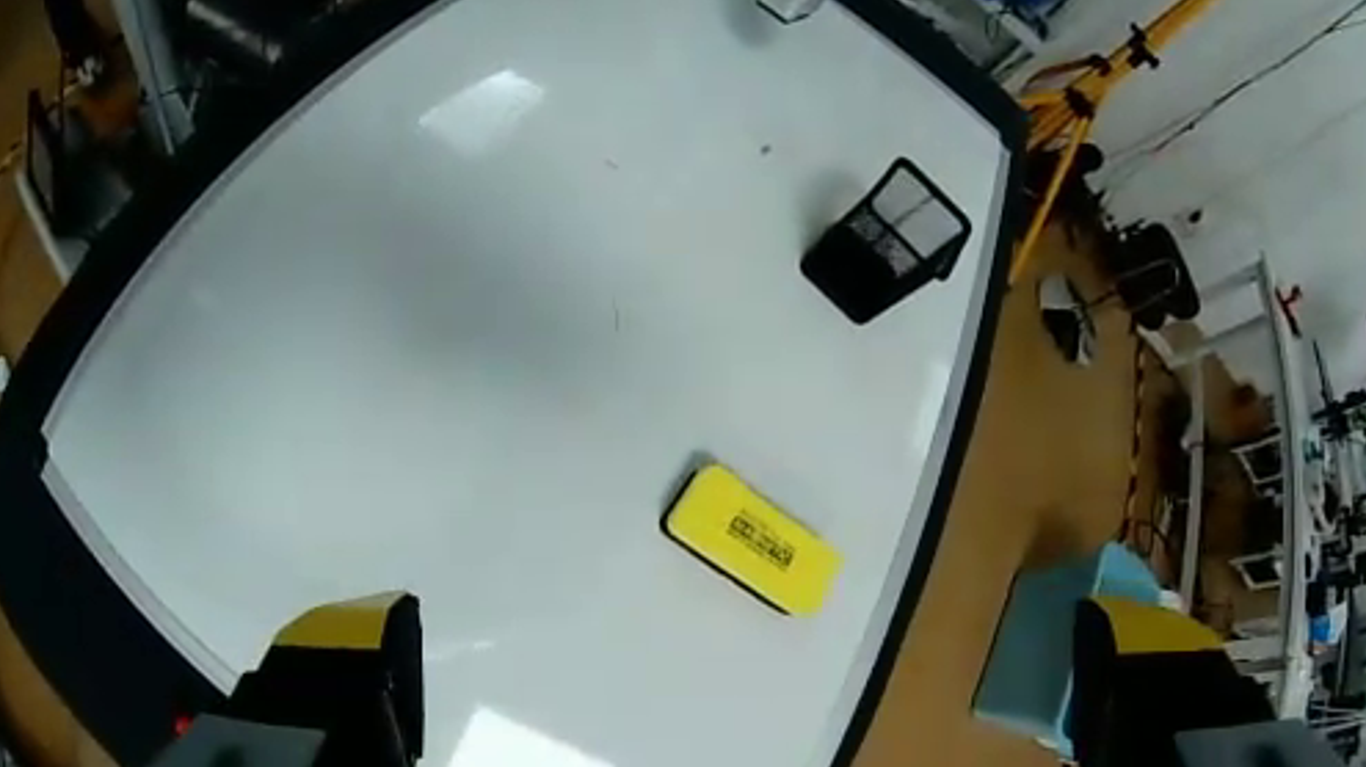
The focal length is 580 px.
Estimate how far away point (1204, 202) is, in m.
2.11
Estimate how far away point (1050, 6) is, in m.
1.74
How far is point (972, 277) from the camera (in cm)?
55.0
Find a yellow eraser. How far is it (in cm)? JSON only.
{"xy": [718, 514], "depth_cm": 33.7}
